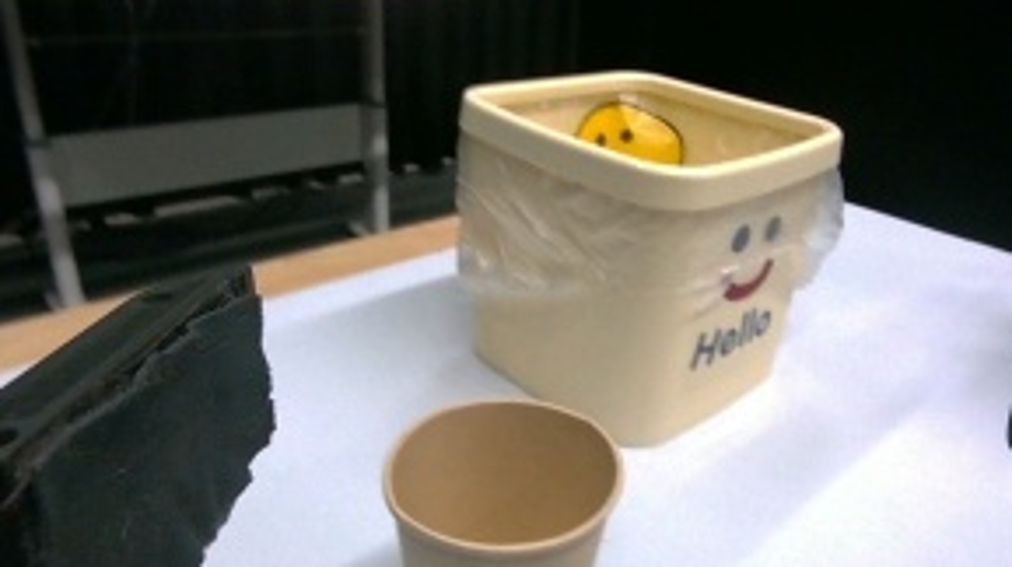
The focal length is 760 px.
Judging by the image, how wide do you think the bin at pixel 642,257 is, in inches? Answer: 8 inches
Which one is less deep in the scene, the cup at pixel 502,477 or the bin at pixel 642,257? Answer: The cup
